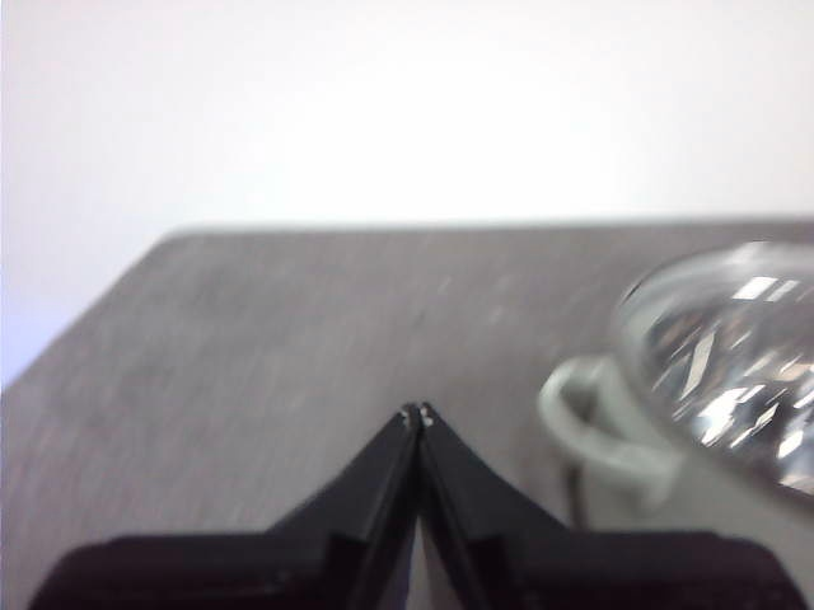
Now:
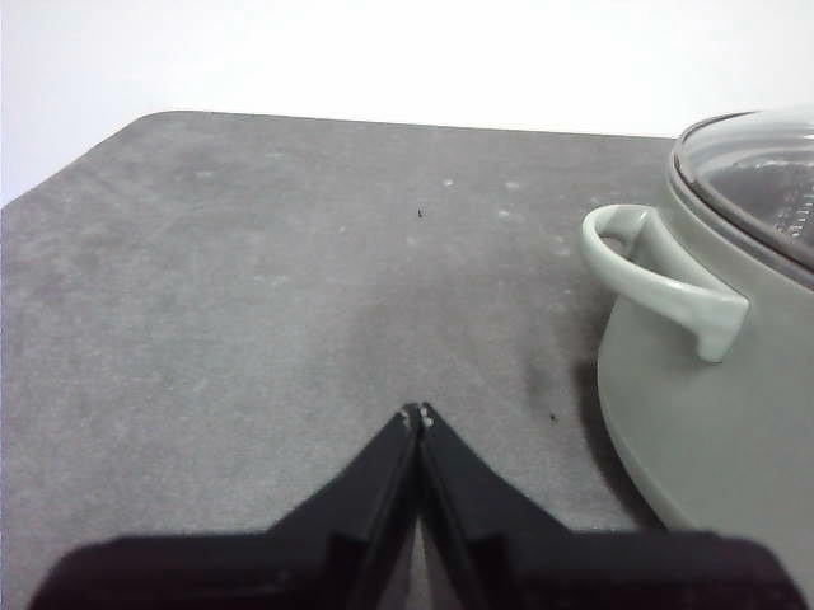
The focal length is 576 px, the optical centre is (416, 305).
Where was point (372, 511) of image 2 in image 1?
on the gripper
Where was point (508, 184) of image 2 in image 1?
[498, 284]
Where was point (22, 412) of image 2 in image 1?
hidden
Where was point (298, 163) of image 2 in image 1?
[307, 274]
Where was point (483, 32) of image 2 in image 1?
[468, 144]
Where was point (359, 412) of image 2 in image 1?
hidden
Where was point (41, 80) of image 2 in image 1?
[70, 207]
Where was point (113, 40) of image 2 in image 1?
[136, 169]
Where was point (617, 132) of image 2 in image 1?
[597, 221]
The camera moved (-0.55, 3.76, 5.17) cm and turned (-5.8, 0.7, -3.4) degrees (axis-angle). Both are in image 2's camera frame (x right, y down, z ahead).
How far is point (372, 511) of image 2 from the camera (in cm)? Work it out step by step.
In image 1: it moves with the camera, so can't triangulate
Estimated depth ≈ 8.4 cm
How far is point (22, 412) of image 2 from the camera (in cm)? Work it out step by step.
In image 1: hidden, so can't triangulate
Estimated depth ≈ 28.6 cm
